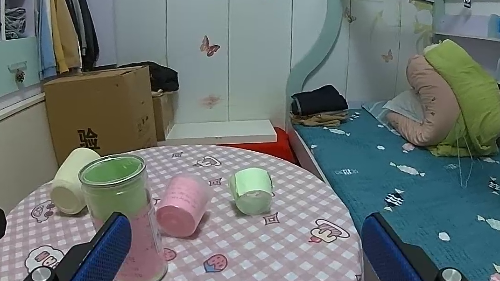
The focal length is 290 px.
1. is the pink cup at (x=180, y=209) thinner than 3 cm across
Nope.
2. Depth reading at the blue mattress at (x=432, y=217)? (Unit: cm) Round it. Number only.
76
